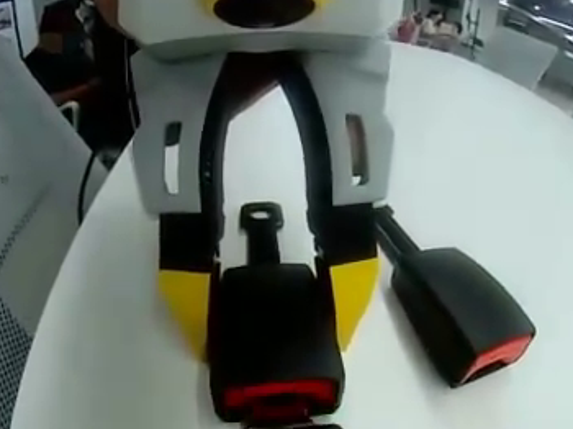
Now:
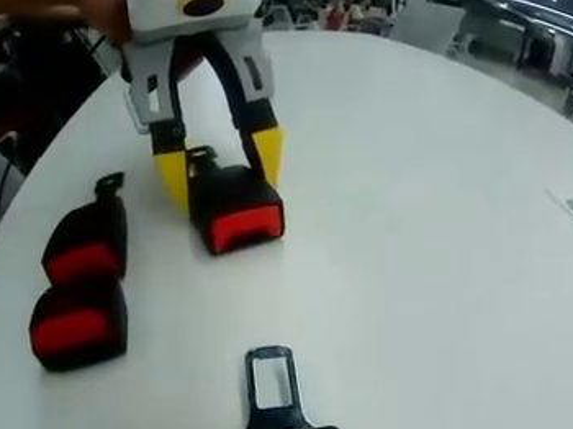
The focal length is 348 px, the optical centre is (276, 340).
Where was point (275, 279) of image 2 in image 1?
[508, 420]
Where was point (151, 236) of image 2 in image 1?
hidden
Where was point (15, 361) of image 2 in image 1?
out of view
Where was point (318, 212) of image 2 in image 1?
hidden
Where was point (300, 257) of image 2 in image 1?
[523, 389]
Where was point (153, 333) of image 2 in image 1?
out of view
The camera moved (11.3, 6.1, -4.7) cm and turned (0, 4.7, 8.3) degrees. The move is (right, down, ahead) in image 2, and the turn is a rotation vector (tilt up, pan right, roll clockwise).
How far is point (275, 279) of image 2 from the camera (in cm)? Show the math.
Same point in image 1: (508, 420)
Lens distortion: too large to triangulate
Depth ≈ 20.5 cm
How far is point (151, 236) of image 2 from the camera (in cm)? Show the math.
Same point in image 1: hidden, so can't triangulate
Depth ≈ 23.2 cm
